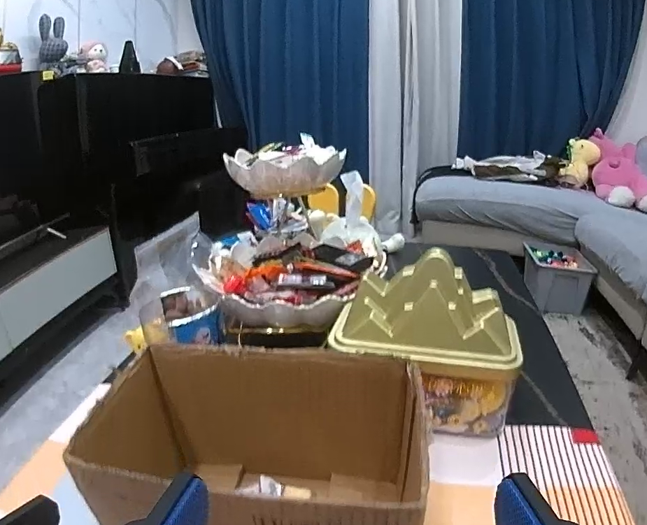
The camera sees the surface at (579, 237) at a depth of 1.62 metres.
The Euclidean distance from the surface at (227, 9) to the surface at (214, 215) measures 1.47 metres.
Seen from the camera, the surface at (477, 105) lies at a depth of 2.44 metres.
Comparing the surface at (643, 125) with the surface at (562, 196), the object at greater depth is the surface at (643, 125).
The estimated distance from the surface at (477, 105) to the surface at (579, 237) is 1.20 metres.
Measured from the camera, the surface at (214, 215) is 2.27 metres away.
